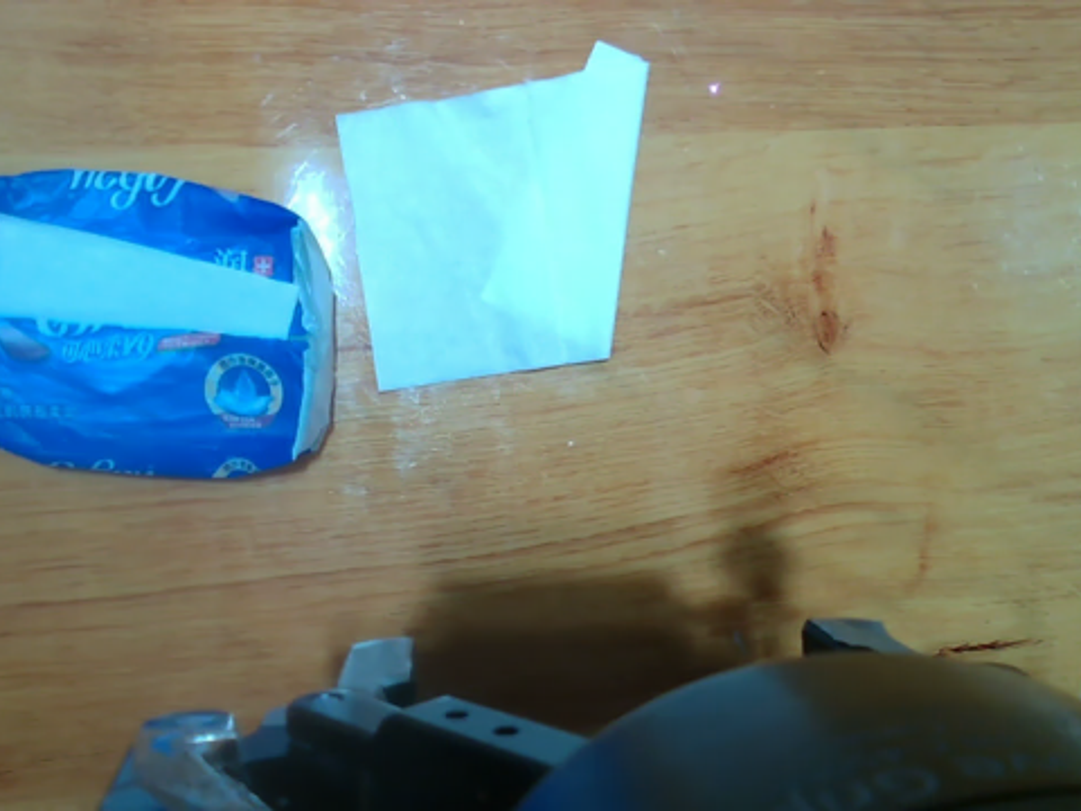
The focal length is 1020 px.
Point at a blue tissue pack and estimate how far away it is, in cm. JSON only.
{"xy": [131, 296], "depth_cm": 38.5}
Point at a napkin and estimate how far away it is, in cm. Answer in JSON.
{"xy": [487, 172], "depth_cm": 42.2}
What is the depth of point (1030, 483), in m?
0.427
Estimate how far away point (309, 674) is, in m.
0.431
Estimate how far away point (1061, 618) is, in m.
0.428
